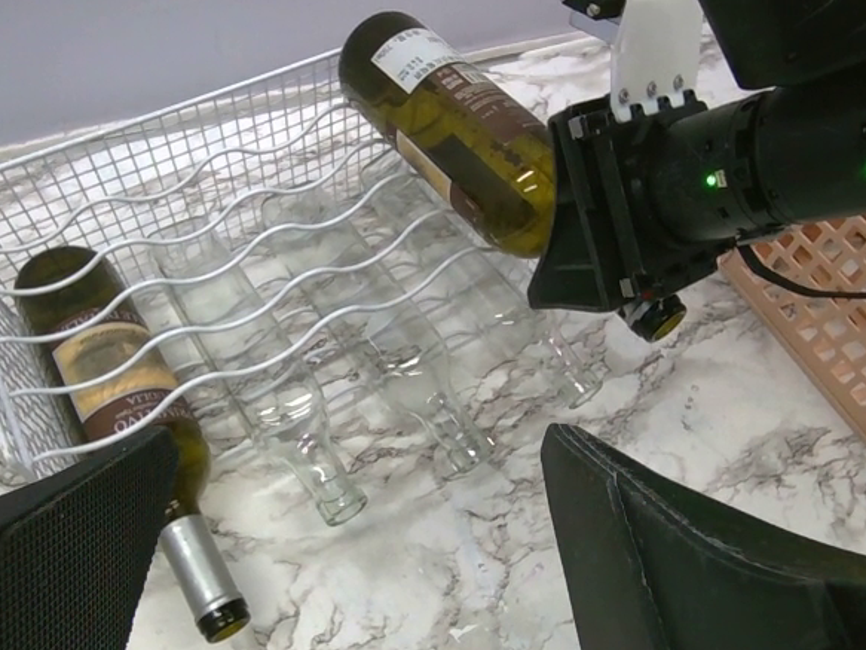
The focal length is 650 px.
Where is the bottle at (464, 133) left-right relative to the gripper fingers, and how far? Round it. Close to 2 inches right.
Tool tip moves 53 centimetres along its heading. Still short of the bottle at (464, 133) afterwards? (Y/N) N
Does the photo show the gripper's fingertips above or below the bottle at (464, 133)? The gripper's fingertips appear below the bottle at (464, 133) in the photo.
